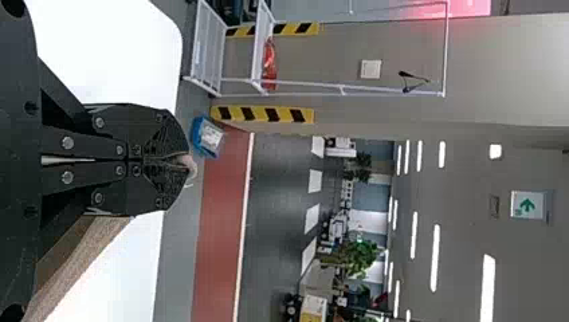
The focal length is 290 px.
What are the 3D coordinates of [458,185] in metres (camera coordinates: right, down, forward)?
(2.879, 0.432, 4.786)

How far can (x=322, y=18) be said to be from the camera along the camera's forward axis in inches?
81.36

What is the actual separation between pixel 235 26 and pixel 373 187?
1412.1 centimetres

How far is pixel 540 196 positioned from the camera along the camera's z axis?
2405 millimetres

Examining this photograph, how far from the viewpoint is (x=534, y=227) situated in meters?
2.591

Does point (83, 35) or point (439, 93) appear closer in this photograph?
point (83, 35)

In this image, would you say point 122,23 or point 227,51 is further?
point 227,51

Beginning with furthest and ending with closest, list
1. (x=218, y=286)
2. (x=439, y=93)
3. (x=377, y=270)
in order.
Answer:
(x=377, y=270) > (x=218, y=286) > (x=439, y=93)

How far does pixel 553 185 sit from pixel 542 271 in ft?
2.423

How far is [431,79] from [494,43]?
1.376ft

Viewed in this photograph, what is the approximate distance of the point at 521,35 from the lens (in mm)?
1713

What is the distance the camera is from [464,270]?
13.701 ft

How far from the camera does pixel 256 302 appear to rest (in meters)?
3.751

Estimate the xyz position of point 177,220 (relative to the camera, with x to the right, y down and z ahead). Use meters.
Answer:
(-0.724, 0.414, 1.967)

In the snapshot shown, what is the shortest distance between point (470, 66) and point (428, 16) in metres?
0.429

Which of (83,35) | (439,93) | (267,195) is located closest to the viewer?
(83,35)

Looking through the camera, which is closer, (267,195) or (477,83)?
(477,83)

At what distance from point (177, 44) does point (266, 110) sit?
1567 millimetres

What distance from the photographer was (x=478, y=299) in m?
3.637

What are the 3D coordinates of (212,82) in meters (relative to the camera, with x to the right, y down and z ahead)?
(-0.515, -0.554, 2.079)

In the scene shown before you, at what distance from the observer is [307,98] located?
2.013 metres

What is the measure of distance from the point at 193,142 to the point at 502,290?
3.466m

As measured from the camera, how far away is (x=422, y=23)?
1876mm
